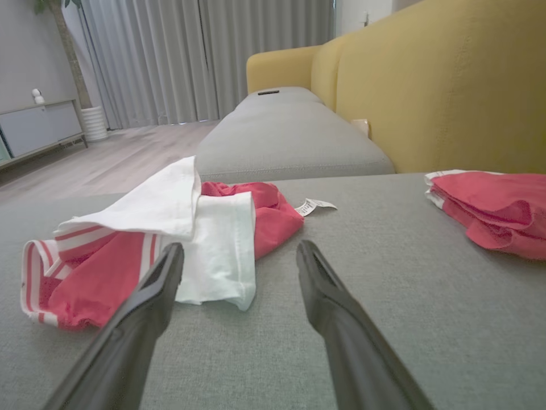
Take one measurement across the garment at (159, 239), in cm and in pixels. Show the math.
Actual span ≈ 26.5 cm
Edge pixels: (23, 255), (302, 224)
Span in the image = √((302 − 23)² + (255 − 224)²) = 281 px
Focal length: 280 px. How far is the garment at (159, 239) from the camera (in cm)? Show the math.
Depth = focal length × actual span / span in the image = 280 × 26.5 / 281 = 26.4 cm
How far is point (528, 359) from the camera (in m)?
0.17
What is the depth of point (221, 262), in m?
0.22
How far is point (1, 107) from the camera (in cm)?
237.0
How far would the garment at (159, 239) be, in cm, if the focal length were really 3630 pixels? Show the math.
Depth = focal length × actual span / span in the image = 3630 × 26.5 / 281 = 342.3 cm
